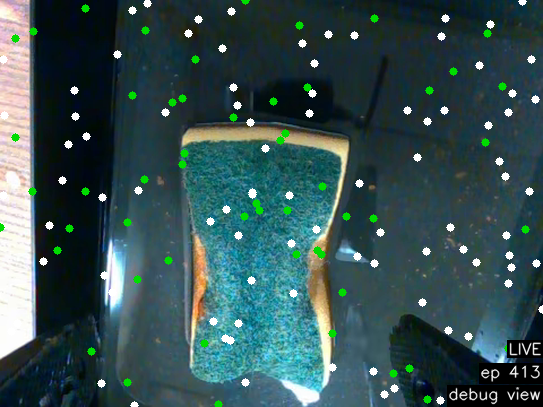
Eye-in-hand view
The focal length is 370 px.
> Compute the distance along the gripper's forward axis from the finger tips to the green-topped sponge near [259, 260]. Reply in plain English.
1.2 in ahead.
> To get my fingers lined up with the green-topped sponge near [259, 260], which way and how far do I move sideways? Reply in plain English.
Just about 0.2 in right.
